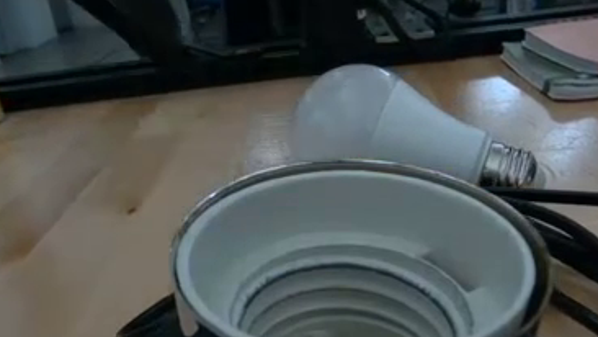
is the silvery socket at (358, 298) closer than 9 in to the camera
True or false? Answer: true
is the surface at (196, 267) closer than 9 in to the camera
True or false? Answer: true
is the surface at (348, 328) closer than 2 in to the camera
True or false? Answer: false
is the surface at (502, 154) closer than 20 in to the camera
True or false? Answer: true
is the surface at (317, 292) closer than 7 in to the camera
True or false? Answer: true
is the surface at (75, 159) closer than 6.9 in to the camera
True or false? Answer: false
